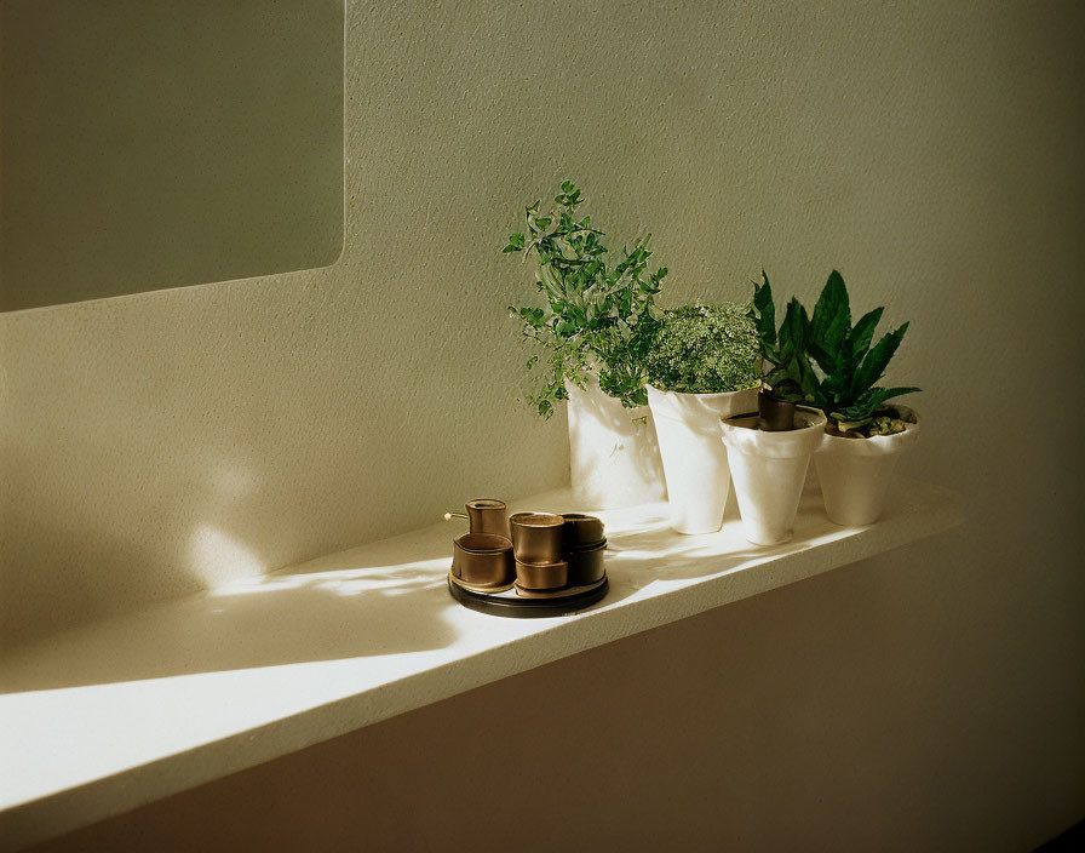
What's the span of the dark round tray along its longest direction in m? Return JSON. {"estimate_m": 0.15}
What's the physical length of the potted plant at column 593, row 350 in m? Return JSON. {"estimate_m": 0.35}
Estimate the camera's range to the brass container at column 483, row 560. Use m. Return JSON. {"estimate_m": 1.63}
How far back from the lens is the small white pot at column 695, row 453 in m? Return JSON. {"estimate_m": 1.76}
